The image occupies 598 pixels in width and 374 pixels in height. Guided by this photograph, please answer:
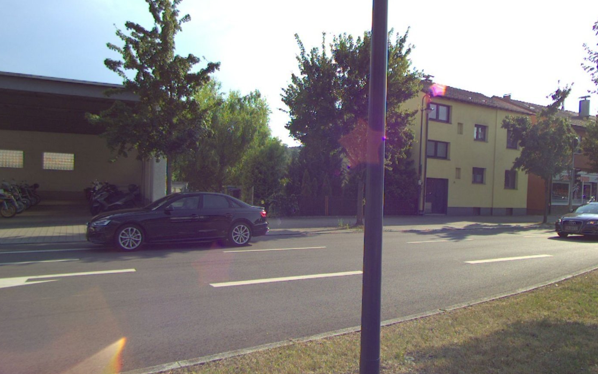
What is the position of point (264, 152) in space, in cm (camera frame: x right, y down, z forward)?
(-212, -202, 2620)

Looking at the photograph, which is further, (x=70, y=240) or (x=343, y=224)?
(x=343, y=224)

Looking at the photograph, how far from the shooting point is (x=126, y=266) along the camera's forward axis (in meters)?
7.87

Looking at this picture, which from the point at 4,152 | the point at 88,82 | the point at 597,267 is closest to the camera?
the point at 597,267

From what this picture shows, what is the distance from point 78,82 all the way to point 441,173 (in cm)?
2023

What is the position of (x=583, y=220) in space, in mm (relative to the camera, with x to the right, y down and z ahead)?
(10821, 1237, 15860)

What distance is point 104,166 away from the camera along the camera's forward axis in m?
34.1

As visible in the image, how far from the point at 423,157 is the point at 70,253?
20.6 meters

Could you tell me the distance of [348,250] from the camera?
10554 mm

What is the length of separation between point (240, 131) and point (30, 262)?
20932mm

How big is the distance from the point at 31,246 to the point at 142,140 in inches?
188

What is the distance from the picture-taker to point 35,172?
1270 inches

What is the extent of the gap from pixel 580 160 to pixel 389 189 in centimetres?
1994

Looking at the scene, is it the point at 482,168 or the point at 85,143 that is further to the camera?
the point at 85,143

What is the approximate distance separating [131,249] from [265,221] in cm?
371

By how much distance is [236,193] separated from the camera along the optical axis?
25.0 metres

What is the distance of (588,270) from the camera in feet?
25.1

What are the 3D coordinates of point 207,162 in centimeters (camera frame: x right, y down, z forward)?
(-578, -148, 2694)

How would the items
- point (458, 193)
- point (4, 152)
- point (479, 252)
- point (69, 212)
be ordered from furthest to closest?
point (4, 152)
point (458, 193)
point (69, 212)
point (479, 252)

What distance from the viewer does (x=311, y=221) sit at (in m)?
18.5

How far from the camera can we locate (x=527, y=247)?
11.6 metres

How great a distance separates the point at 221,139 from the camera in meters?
28.0

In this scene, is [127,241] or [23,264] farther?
[127,241]
